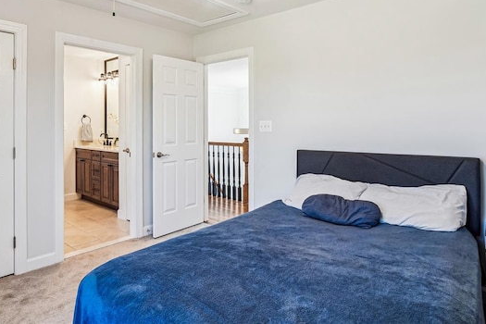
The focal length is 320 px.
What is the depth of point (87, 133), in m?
5.590
